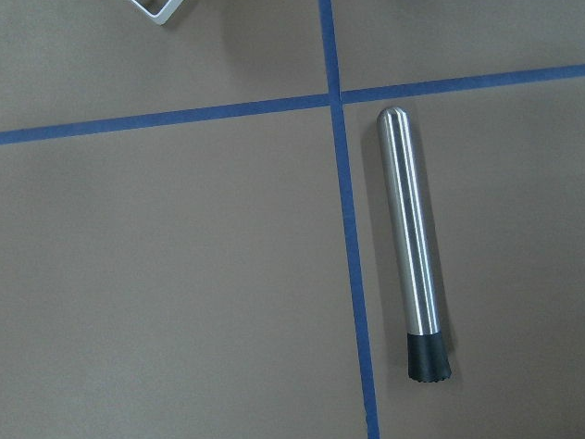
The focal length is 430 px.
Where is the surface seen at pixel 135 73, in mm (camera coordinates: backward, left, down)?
(-337, 123, -114)

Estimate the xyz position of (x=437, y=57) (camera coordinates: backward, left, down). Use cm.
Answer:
(-33.8, -11.4, -12.7)

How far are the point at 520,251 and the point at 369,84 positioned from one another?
0.589ft

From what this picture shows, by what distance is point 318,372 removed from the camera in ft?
1.136

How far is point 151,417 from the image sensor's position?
1.138ft

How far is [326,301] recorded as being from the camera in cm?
34.4

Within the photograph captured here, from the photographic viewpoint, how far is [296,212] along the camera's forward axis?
342mm

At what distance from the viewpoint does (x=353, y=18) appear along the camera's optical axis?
337 mm

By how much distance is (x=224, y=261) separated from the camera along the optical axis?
34.3cm

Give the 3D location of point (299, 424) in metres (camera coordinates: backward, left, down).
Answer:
(-0.348, -0.006, 0.166)

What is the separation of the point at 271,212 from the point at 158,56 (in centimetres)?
15.0

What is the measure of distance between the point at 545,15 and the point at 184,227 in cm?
33.0

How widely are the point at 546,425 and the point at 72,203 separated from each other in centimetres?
42.3

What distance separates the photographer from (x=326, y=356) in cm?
34.6

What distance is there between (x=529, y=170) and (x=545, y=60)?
88 millimetres

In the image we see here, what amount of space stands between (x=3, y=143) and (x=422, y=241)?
13.23 inches

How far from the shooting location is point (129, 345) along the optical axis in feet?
1.131

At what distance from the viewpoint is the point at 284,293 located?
13.55 inches
